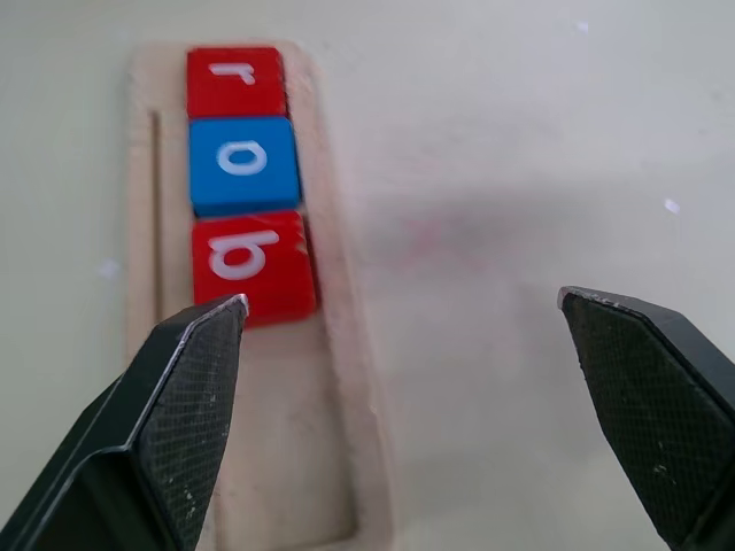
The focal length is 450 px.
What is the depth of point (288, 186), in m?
0.133
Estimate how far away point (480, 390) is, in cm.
11.5
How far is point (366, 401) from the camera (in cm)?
11.1
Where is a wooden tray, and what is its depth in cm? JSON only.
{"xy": [304, 473], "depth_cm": 10.4}
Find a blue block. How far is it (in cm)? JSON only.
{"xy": [244, 172], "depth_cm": 13.3}
